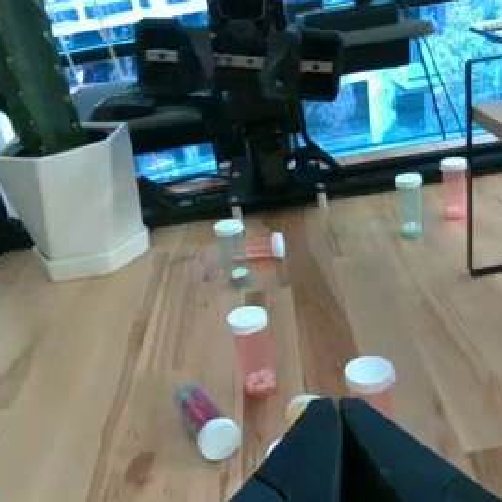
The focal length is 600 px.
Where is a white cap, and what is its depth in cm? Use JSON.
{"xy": [369, 371], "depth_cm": 33.0}
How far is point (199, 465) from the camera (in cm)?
37.3
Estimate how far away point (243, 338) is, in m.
0.408
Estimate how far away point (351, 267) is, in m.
0.582
